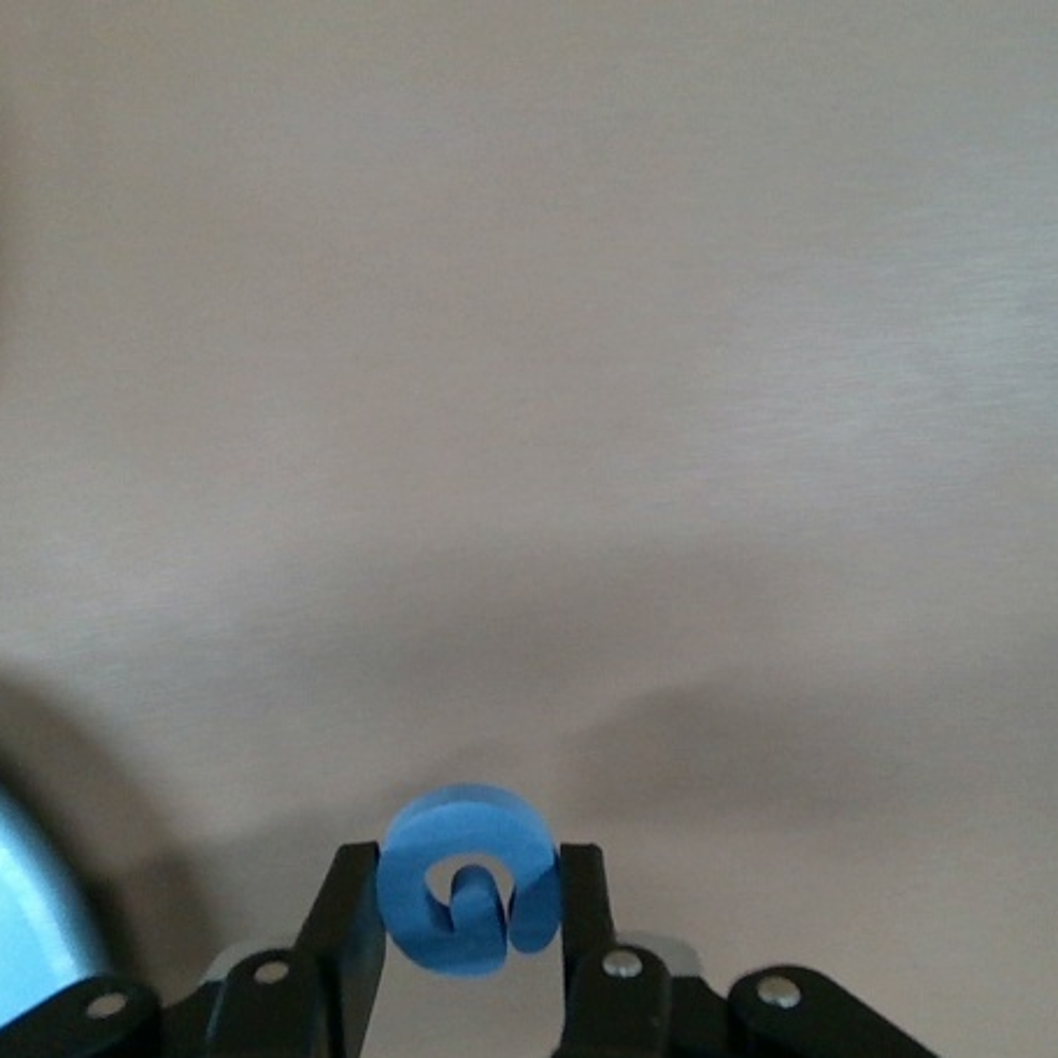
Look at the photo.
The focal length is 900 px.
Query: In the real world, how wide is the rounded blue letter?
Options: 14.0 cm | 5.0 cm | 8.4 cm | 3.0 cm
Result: 3.0 cm
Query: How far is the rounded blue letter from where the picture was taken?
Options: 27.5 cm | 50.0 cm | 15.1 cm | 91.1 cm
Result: 15.1 cm
